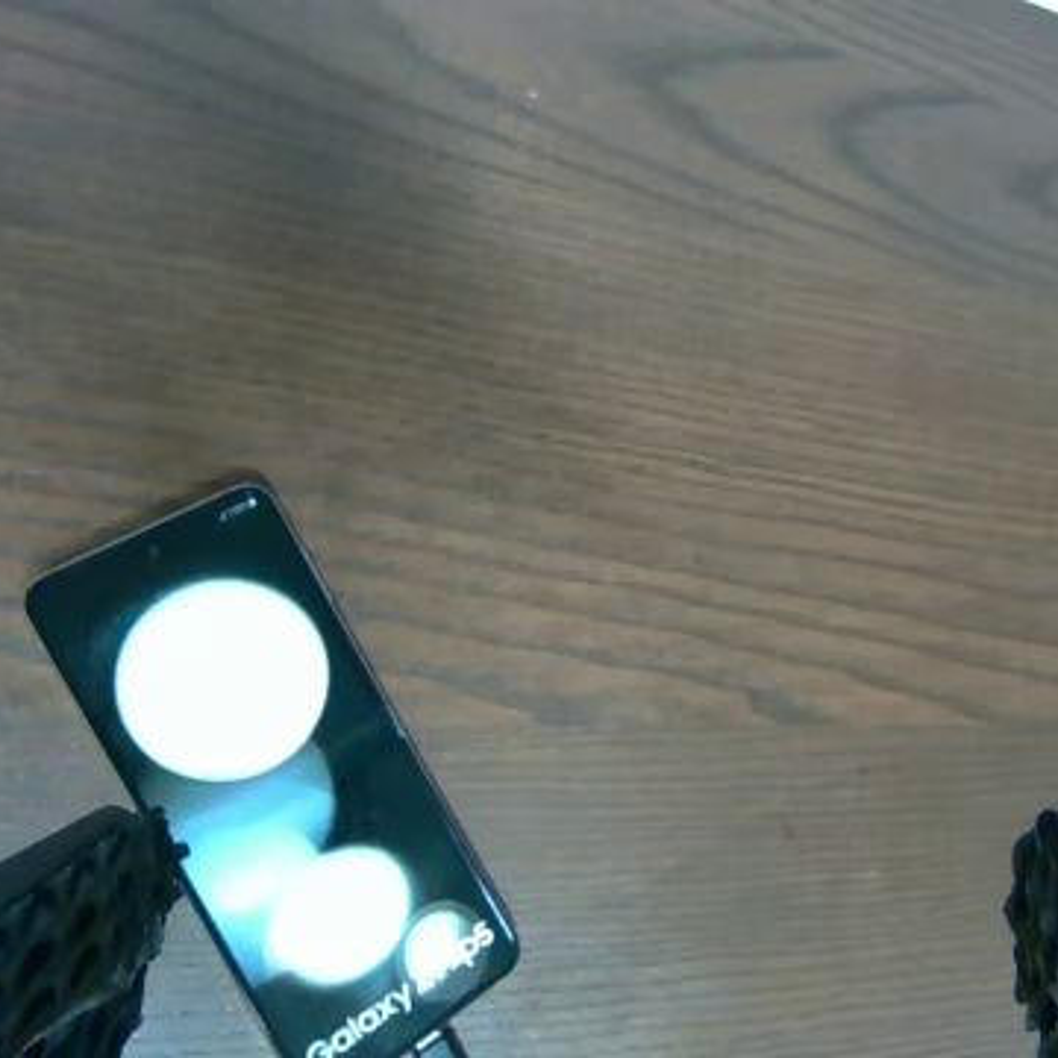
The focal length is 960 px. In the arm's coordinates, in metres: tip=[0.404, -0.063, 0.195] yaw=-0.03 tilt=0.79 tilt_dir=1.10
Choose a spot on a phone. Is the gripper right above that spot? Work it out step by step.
Phone: at (283, 768)
Going straight down, the gripper lands at: (316, 800)
Error right in the picture ≈ -0.009 m
Error up in the picture ≈ 0.009 m
Picture right, in the arm's axes = (cos(yaw), sin(yaw)) = (cos(-0.03), sin(-0.03)) = (1.000, -0.030)
Picture up, in the arm's axes = (-sin(yaw), cos(yaw)) = (0.030, 1.000)
Move = error right · picture right + error up · picture up = -0.009 · (1.000, -0.030) + 0.009 · (0.030, 1.000) = (-0.009, 0.009) m
Target = tip + move = (0.404, -0.063) + (-0.009, 0.009) = (0.395, -0.054) m
Length of the move = √((-0.009)² + 0.009²) = 0.013 m
Lined up (within 0.02 m)? 0.013 < 0.02, so yes
